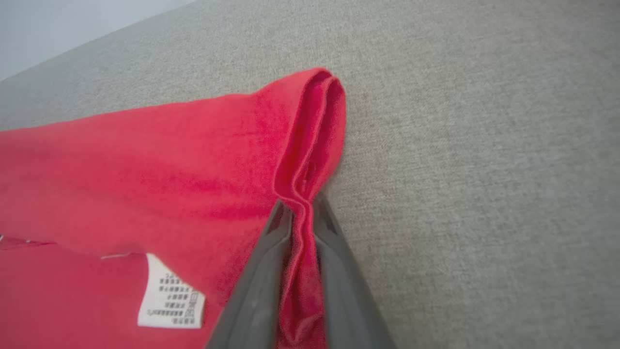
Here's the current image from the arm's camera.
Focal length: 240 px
Q: Could you estimate how far the white care label at pixel <170, 298> is from the camera? Measure in centimeters. Just the number.
A: 9.6
Q: I want to know how far the garment at pixel <145, 170> is from the camera. Measure in centimeters. Just the number.
A: 12.3
Q: Estimate the distance between the camera and the spot at <504, 160>. Measure in centimeters. Just the number.
A: 9.4
Q: Report the point-to-point distance between the white care label at pixel <170, 298> and the garment at pixel <145, 170>. Measure in centimeters. Just the number.
A: 6.8
Q: Give the depth of the spot at <231, 61> relative to the camera. Measure in centimeters. Just the number.
A: 16.3
